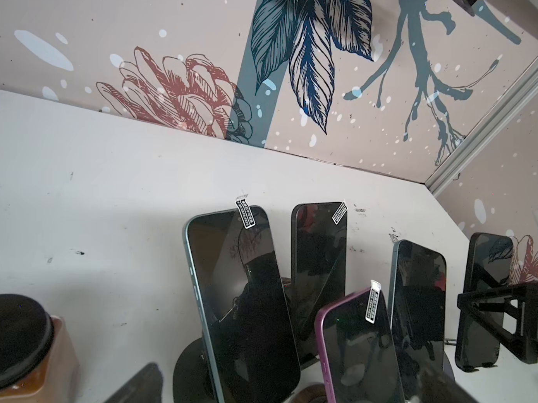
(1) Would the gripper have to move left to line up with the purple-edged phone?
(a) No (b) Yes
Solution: a
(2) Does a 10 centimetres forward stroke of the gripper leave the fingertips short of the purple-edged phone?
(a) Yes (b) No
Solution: b
